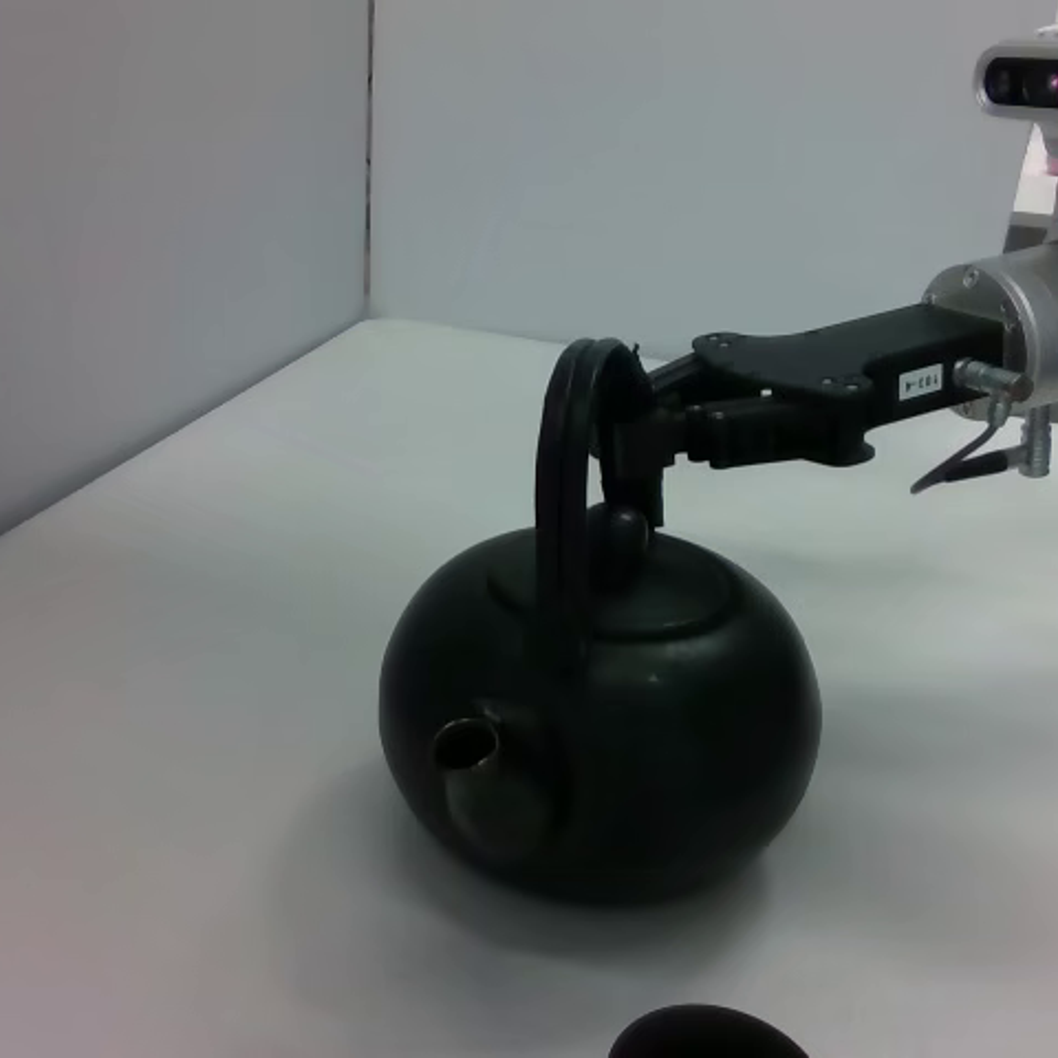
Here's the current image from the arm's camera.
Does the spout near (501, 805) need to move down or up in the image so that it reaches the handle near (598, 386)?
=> Up.
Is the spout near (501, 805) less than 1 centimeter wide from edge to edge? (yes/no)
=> No.
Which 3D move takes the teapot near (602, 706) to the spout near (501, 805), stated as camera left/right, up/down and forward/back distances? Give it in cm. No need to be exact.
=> Left: 3 centimeters, down: 2 centimeters and back: 1 centimeter.
